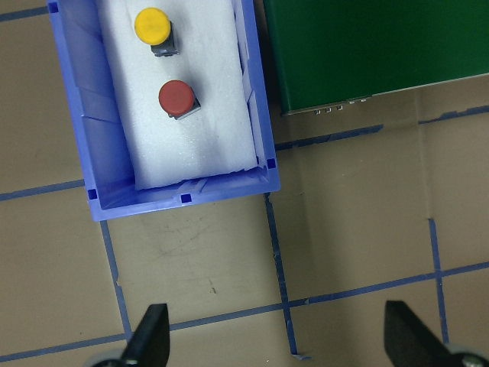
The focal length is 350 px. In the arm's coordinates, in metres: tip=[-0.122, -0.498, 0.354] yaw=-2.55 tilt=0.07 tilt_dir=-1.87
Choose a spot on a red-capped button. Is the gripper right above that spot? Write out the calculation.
Red-capped button: at (176, 97)
Where the gripper would land: (242, 208)
Gap right in the image: about -0.076 m
Gap up in the image: about 0.140 m
Image right, in the arm's axes = (cos(yaw), sin(yaw)) = (cos(-2.55), sin(-2.55)) = (-0.830, -0.558)
Image up, in the arm's axes = (-sin(yaw), cos(yaw)) = (0.558, -0.830)
Move = gap right * image right + gap up * image up = -0.076 * (-0.830, -0.558) + 0.140 * (0.558, -0.830) = (0.141, -0.074) m
Target = tip + move = (-0.122, -0.498) + (0.141, -0.074) = (0.019, -0.572) m
Length of the move = sqrt(0.141^2 + (-0.074)^2) = 0.159 m
Lined up (within 0.02 m)? 0.159 >= 0.02, so no
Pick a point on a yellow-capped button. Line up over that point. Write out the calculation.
Yellow-capped button: at (152, 26)
Where the gripper would land: (242, 208)
Gap right in the image: about -0.098 m
Gap up in the image: about 0.216 m
Image right, in the arm's axes = (cos(yaw), sin(yaw)) = (cos(-2.55), sin(-2.55)) = (-0.830, -0.558)
Image up, in the arm's axes = (-sin(yaw), cos(yaw)) = (0.558, -0.830)
Move = gap right * image right + gap up * image up = -0.098 * (-0.830, -0.558) + 0.216 * (0.558, -0.830) = (0.202, -0.125) m
Target = tip + move = (-0.122, -0.498) + (0.202, -0.125) = (0.080, -0.623) m
Length of the move = sqrt(0.202^2 + (-0.125)^2) = 0.238 m
Lined up before the move (within 0.02 m)? 0.238 >= 0.02, so no
